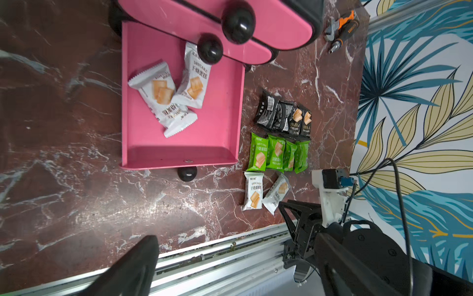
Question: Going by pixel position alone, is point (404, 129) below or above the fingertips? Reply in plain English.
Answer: In the photo, point (404, 129) is above the fingertips.

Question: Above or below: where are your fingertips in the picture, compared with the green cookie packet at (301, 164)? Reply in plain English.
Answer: The fingertips appear below the green cookie packet at (301, 164) in the picture.

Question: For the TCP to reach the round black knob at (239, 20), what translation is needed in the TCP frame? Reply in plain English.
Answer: 0.3 cm right, 11.4 cm up and 10.4 cm forward to reach the round black knob at (239, 20).

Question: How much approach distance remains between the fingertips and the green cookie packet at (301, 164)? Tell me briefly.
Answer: 31.0 cm.

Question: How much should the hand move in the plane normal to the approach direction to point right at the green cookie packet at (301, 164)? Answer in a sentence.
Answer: In gripper coordinates, pointing the fingers straight at the green cookie packet at (301, 164) calls for a shift of 17.5 cm right and 14.9 cm down.

